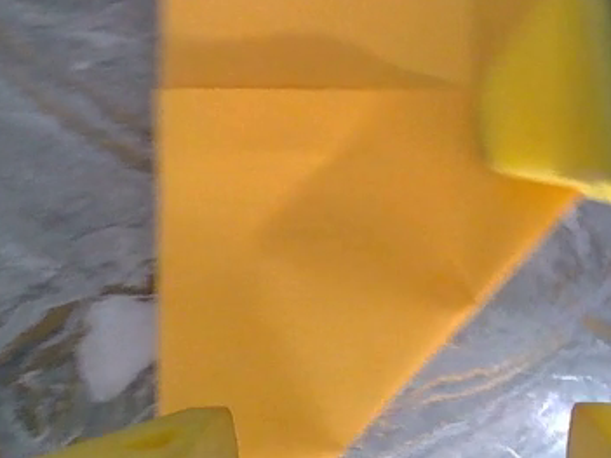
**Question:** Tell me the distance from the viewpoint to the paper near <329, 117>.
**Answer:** 136 mm

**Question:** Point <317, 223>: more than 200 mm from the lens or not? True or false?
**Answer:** False

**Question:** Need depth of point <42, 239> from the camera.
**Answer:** 133 mm

